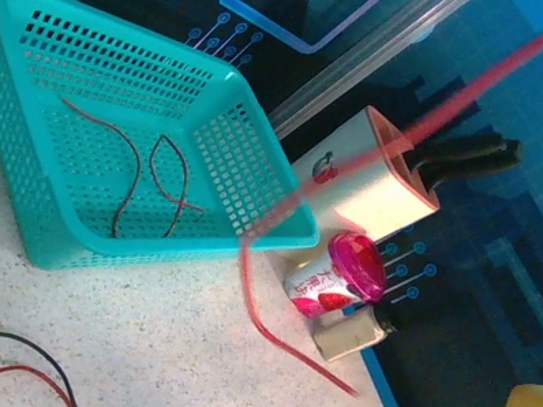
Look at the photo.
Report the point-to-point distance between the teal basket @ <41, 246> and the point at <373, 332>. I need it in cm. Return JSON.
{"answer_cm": 41.2}
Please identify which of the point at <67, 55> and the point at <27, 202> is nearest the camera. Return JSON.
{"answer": "point at <27, 202>"}
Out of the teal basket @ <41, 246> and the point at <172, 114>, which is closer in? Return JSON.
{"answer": "teal basket @ <41, 246>"}
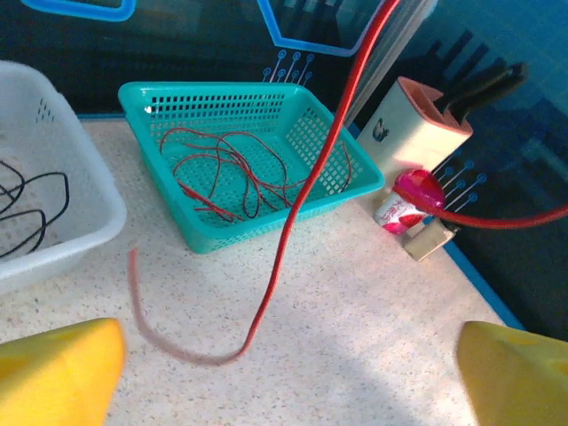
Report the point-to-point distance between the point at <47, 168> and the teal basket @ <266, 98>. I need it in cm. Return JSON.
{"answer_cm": 35.9}
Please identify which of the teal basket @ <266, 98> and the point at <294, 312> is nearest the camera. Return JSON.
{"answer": "point at <294, 312>"}
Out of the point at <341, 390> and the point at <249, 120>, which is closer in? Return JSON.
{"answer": "point at <341, 390>"}
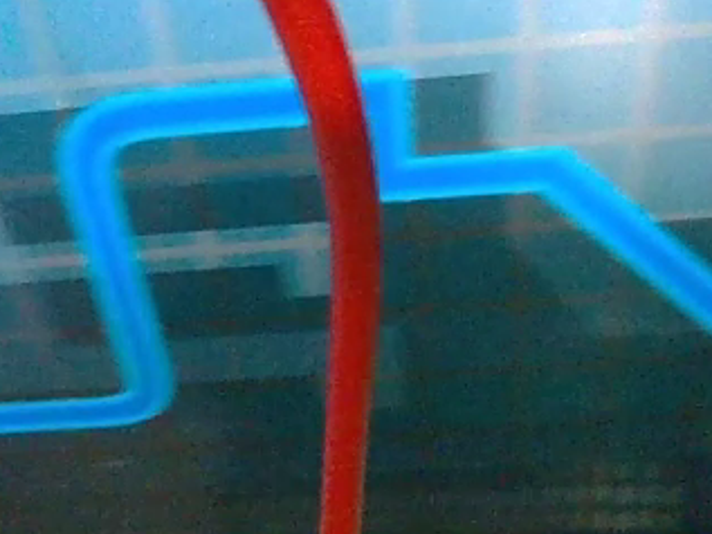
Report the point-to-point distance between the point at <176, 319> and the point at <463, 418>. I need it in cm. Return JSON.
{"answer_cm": 12.8}
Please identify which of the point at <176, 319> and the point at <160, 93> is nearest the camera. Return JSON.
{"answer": "point at <160, 93>"}
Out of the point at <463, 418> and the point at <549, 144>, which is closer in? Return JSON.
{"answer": "point at <549, 144>"}
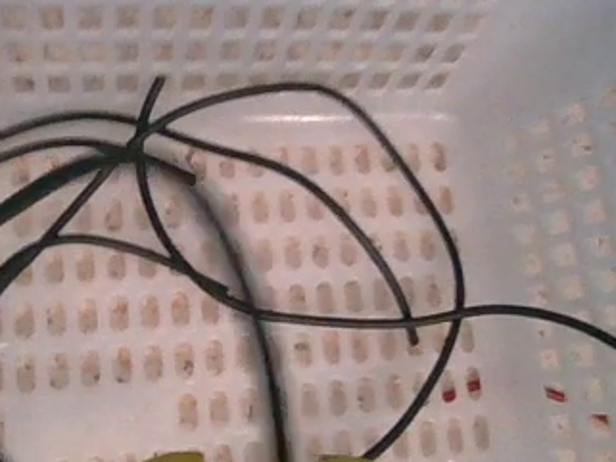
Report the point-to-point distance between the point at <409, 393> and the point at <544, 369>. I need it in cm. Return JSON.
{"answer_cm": 4.3}
